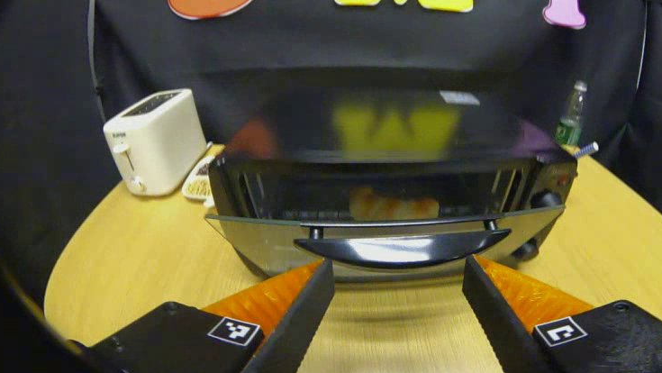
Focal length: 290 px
From where the picture was taken, pixel (309, 248) is about 0.167 meters away.
Along the viewing axis, pixel (207, 263) lies beyond pixel (305, 295) by 0.224 meters.
Of pixel (213, 192) and pixel (601, 22), the shallower in depth is pixel (213, 192).
